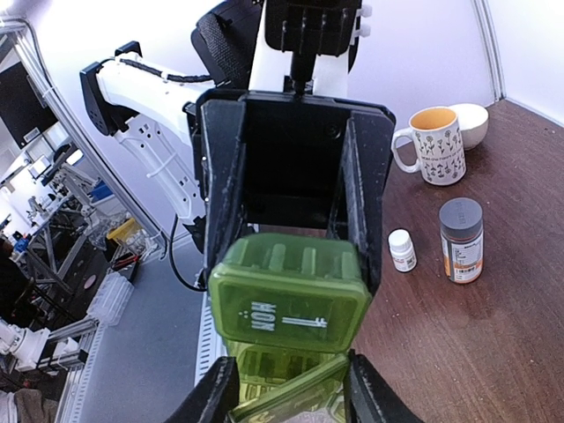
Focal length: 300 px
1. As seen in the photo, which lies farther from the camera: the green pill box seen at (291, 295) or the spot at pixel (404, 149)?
the spot at pixel (404, 149)
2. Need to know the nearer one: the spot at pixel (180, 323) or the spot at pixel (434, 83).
the spot at pixel (180, 323)
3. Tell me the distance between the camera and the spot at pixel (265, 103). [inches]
4.9 inches
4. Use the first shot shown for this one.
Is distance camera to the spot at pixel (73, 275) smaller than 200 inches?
yep
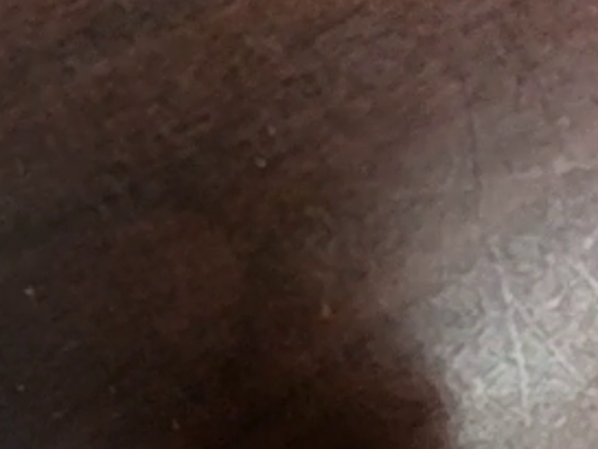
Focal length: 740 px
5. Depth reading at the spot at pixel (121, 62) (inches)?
3.9 inches
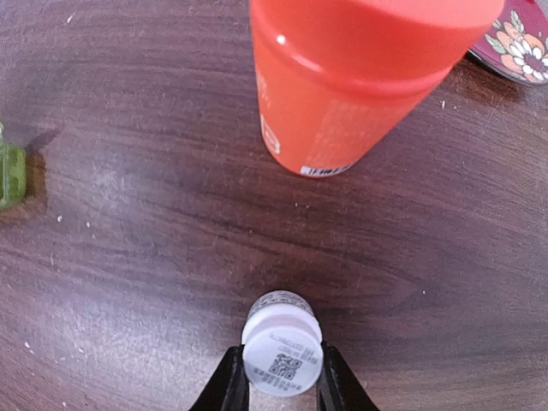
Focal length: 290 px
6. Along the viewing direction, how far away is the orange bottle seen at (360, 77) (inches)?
1.9 inches
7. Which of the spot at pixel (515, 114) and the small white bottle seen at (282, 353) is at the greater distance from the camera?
the spot at pixel (515, 114)
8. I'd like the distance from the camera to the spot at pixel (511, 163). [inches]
5.6 inches
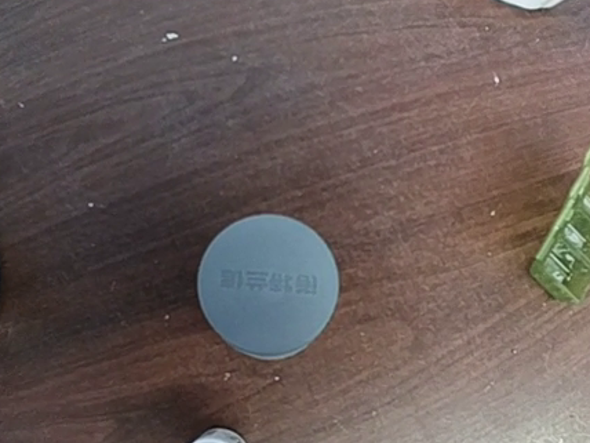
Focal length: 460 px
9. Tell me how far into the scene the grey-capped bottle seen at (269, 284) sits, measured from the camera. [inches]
6.5 inches
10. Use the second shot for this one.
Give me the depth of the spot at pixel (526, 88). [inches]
4.1 inches
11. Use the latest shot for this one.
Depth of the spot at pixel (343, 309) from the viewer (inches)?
10.7 inches
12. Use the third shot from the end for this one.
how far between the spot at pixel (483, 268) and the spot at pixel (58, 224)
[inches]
2.5 inches
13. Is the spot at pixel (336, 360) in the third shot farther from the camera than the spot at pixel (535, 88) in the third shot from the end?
nope
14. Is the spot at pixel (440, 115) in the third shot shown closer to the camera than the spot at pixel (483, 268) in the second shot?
nope
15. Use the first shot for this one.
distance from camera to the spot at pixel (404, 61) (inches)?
23.3 inches
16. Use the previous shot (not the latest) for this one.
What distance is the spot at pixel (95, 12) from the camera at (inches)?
5.9 inches
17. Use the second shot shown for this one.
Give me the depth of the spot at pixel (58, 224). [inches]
4.0 inches
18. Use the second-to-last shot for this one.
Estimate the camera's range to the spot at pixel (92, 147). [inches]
5.4 inches
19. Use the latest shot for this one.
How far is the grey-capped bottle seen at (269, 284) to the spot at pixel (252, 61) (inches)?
8.3 inches
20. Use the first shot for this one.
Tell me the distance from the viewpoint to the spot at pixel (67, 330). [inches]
25.8 inches
